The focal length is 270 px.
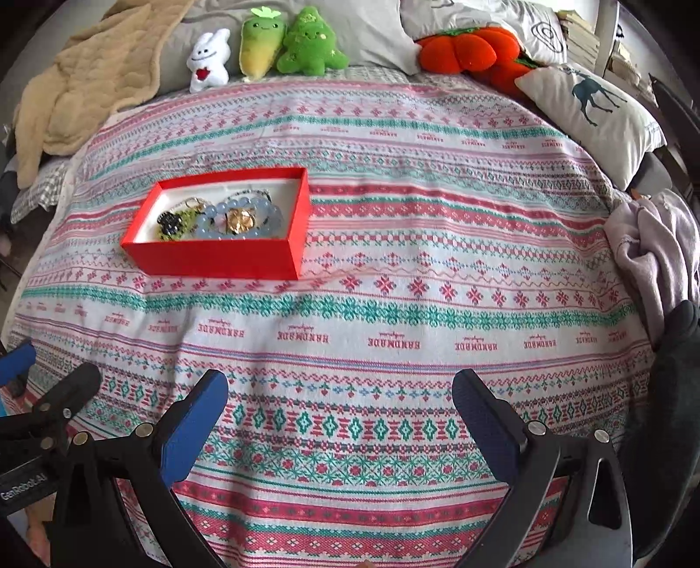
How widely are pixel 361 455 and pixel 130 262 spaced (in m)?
0.31

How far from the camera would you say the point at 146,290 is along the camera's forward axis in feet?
0.77

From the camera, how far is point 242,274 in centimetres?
23.9

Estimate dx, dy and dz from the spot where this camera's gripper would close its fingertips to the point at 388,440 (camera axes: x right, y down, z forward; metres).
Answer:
(0.032, 0.067, 0.040)

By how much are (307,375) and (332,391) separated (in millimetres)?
23

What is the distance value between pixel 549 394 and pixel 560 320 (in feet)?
0.27

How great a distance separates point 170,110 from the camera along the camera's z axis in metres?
0.37

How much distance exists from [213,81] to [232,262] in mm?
610

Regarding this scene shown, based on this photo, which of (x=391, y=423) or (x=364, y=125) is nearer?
(x=391, y=423)

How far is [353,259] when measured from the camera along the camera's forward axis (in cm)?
25.3

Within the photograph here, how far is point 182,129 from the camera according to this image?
364 millimetres

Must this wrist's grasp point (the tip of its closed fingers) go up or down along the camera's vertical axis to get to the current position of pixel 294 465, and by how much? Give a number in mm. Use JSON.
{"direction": "down", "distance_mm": 78}

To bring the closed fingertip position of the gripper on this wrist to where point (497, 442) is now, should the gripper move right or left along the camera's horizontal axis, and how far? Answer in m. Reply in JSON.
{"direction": "right", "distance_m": 0.047}

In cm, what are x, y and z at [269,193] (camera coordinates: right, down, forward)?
(-7.2, -10.0, 24.4)

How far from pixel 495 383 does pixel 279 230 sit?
226mm

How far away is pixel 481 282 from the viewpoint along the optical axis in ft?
0.77

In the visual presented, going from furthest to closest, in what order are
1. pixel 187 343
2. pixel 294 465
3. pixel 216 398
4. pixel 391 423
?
pixel 187 343 > pixel 391 423 > pixel 294 465 > pixel 216 398

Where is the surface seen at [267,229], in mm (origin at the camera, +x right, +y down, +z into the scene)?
(-65, -57, 223)

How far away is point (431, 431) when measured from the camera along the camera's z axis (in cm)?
17.3

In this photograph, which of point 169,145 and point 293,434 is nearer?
point 293,434

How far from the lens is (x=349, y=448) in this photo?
0.546 feet

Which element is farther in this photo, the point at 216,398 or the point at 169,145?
the point at 169,145

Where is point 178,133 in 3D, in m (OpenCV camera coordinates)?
(-0.304, -0.299, 0.362)

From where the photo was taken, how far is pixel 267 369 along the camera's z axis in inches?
7.89

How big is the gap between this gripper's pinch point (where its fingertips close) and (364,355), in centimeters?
7.9

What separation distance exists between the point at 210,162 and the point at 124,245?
0.18 m

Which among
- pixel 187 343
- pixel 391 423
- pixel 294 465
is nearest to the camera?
pixel 294 465
